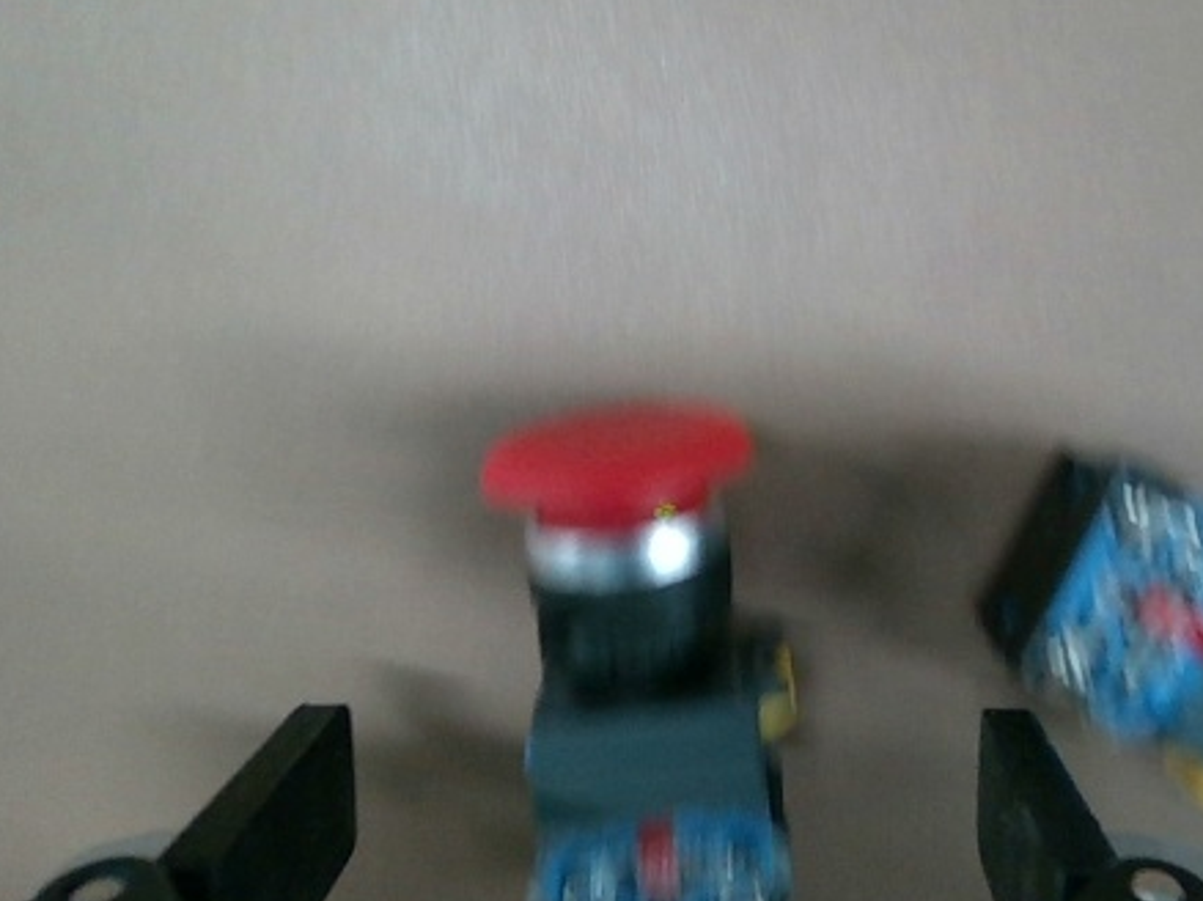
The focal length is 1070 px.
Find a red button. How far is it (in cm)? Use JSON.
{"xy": [608, 468], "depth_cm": 14.7}
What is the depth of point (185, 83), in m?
0.169
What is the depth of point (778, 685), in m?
0.161
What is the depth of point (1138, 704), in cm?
15.2
